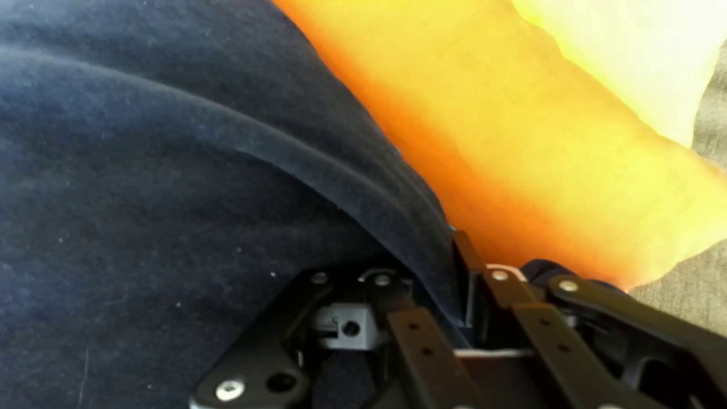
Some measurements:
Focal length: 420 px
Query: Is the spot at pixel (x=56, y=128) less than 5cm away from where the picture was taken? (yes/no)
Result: no
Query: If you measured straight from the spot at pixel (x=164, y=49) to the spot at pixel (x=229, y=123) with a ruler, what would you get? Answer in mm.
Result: 33mm
